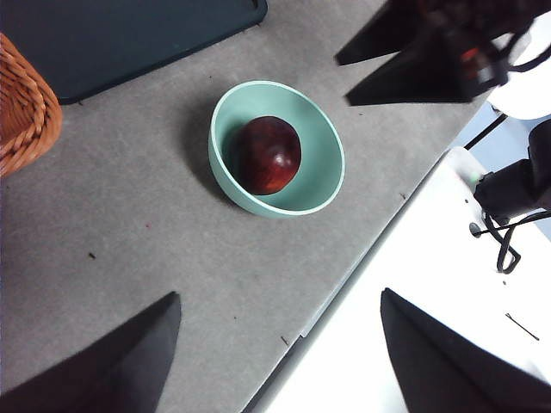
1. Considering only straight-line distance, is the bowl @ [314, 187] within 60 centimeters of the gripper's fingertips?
Yes.
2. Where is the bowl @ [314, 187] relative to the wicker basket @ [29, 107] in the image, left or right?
right
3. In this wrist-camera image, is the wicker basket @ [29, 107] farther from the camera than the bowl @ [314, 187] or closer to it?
closer
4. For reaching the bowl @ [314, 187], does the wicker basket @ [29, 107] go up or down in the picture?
down
